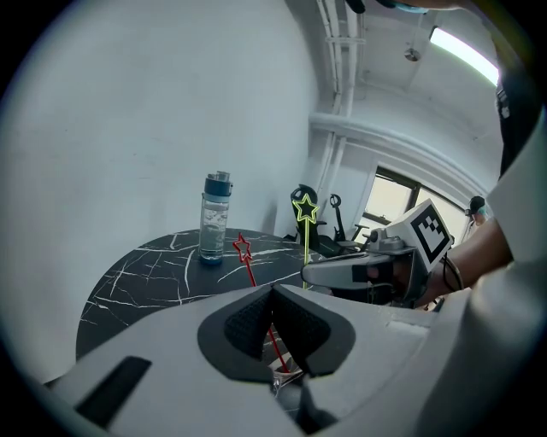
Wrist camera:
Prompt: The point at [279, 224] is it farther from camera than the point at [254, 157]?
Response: yep

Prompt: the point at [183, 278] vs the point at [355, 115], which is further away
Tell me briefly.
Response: the point at [355, 115]

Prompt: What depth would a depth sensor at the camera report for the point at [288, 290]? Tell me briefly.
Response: Looks like 0.10 metres.

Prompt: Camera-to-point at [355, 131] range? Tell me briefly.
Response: 1.38 metres or so.

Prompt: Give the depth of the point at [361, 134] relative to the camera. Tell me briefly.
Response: Around 1.38 metres.

